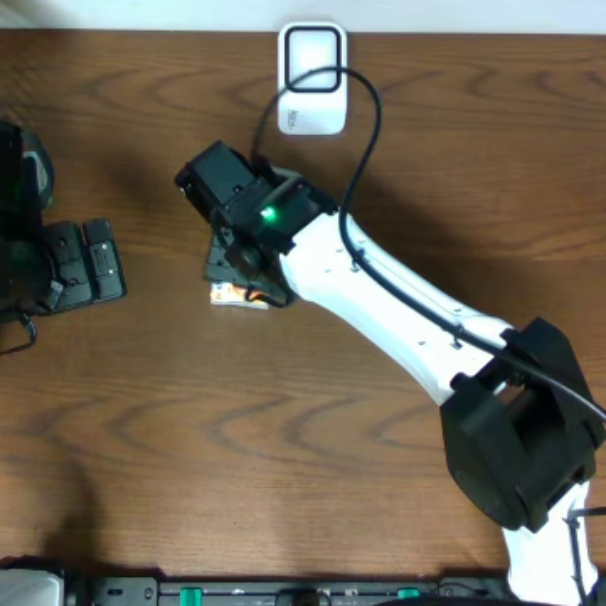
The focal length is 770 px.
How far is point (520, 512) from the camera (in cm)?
49.8
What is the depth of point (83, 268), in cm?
59.3
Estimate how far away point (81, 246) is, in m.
0.59
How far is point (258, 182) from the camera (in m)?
0.66
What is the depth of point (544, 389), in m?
0.53
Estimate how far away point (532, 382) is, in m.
0.54
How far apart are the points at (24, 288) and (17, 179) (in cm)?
7.8
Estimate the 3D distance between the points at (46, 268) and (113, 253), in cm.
5.9
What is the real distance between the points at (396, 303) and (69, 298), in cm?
25.0
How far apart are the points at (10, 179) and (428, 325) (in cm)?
29.3
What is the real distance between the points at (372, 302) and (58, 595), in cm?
38.7
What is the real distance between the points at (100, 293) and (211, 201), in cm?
13.4
